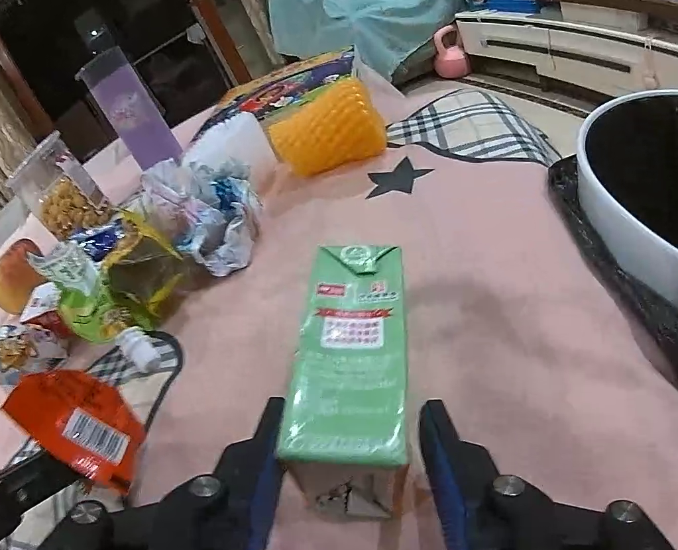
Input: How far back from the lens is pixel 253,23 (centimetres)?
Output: Close to 217.2 cm.
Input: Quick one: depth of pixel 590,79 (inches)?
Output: About 42.3 in.
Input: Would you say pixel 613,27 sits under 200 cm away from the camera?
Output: yes
